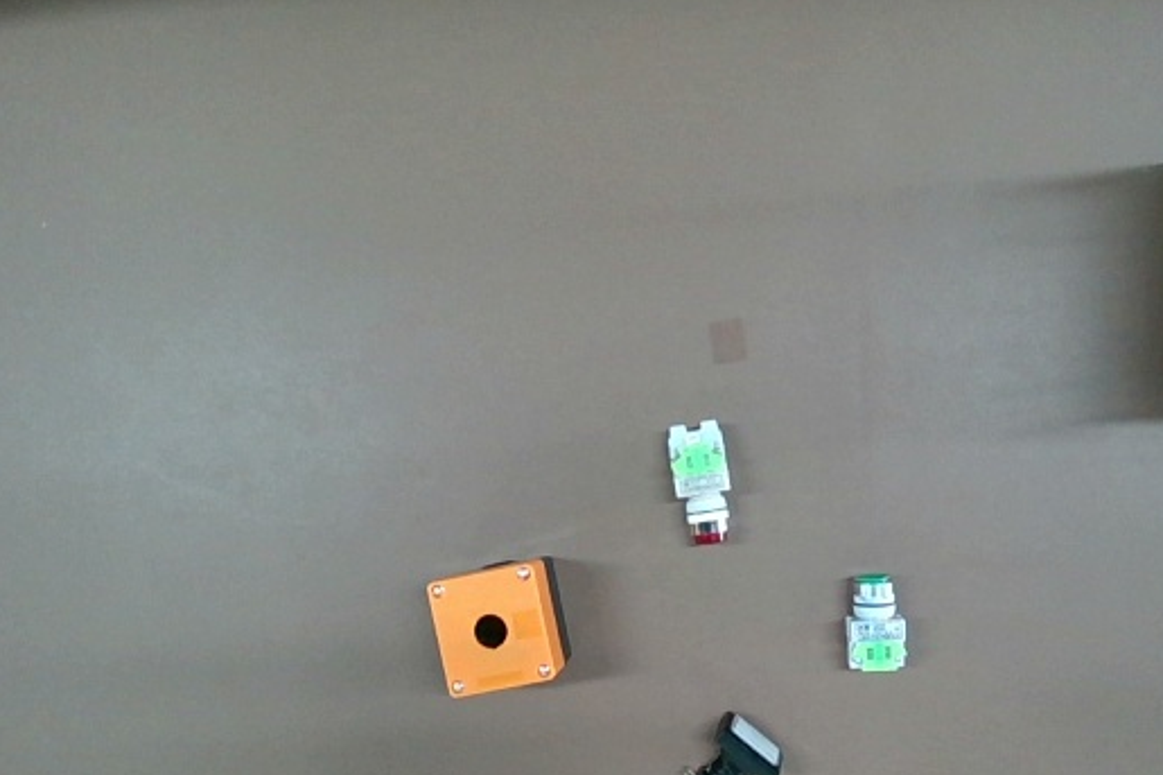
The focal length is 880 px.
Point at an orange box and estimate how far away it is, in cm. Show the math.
Pixel: (500, 629)
Edge pixels: (439, 640), (561, 615)
Span in pixels = √((561 - 439)² + (640 - 615)²) = 125 px
Actual span ≈ 7.9 cm
Distance from the camera = focal length × actual span / span in pixels = 880 × 7.9 / 125 = 55.6 cm
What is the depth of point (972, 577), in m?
0.611
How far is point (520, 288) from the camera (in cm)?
61.3
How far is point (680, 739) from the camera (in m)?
0.623
